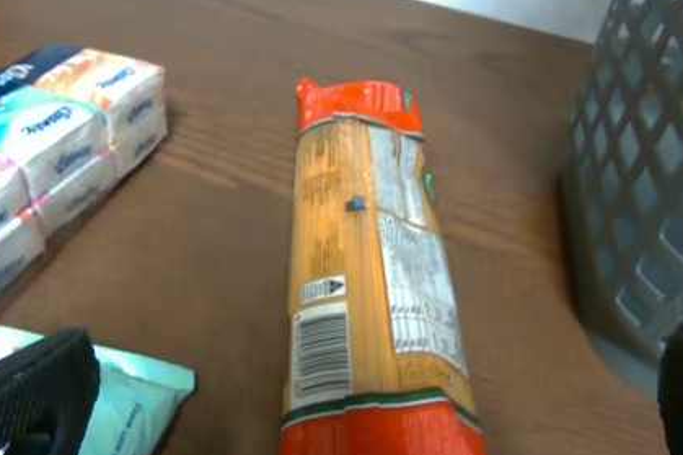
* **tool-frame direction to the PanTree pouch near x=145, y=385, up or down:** down
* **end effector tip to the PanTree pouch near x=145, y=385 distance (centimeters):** 14.6
